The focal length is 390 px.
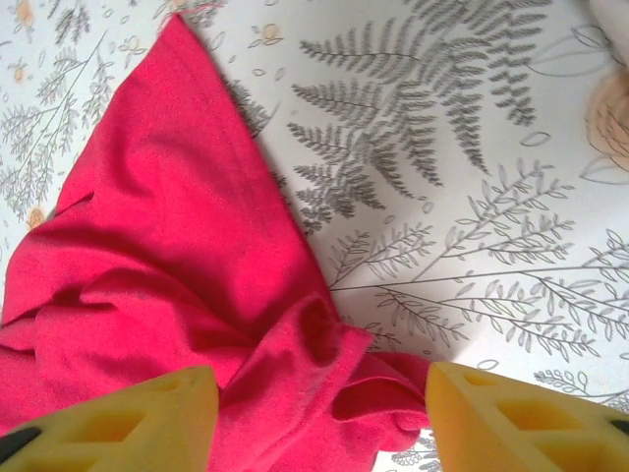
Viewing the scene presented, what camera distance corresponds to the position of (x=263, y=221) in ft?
0.609

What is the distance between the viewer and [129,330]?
0.229 meters

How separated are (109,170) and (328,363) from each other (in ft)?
0.546

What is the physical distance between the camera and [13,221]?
286 mm

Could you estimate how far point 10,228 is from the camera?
288 mm

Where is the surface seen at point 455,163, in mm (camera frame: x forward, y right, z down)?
(154, 56, -29)

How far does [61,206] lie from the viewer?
0.240 meters

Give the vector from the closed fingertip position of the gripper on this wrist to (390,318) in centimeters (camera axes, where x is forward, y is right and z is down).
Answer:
(7.7, 3.1, 0.1)

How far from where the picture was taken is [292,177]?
7.30 inches

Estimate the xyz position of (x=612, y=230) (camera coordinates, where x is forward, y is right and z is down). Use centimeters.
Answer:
(13.4, 10.4, -0.2)

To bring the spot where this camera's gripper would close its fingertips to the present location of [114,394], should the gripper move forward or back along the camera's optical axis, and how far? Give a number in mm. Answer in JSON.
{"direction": "back", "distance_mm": 19}

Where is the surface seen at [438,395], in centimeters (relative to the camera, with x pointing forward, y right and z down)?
(8.5, 2.7, 3.6)

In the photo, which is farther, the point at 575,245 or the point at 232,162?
the point at 232,162

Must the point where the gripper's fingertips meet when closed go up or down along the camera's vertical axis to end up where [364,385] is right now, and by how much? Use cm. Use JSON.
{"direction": "down", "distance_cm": 2.1}

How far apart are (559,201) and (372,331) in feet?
0.301

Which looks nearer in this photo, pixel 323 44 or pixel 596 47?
pixel 596 47

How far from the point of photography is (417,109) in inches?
6.26

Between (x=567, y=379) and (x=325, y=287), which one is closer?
(x=567, y=379)

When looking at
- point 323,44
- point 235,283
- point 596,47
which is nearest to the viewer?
point 596,47

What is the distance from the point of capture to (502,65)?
14.5 centimetres

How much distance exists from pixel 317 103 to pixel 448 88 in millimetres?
58

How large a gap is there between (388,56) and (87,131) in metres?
0.196

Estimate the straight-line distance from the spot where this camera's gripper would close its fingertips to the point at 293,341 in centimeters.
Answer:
4.6

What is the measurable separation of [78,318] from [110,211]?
69 mm

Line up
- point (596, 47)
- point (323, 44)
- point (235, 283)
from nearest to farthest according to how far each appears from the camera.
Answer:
point (596, 47) < point (323, 44) < point (235, 283)

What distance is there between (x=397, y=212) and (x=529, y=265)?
0.180 ft

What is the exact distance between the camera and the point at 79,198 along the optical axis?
236mm
